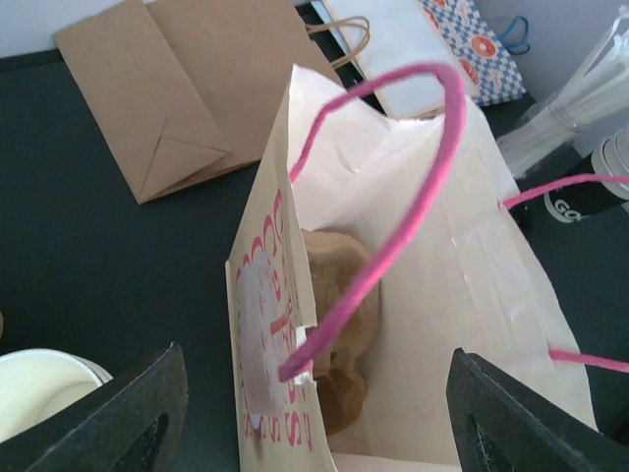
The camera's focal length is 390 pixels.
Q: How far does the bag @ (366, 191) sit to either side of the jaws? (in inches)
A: Right by 1.3 inches.
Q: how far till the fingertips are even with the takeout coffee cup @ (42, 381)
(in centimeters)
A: 12.0 centimeters.
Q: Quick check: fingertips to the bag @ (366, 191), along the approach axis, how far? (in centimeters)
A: 19.5 centimeters.
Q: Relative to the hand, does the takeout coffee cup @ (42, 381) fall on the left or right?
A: Left.
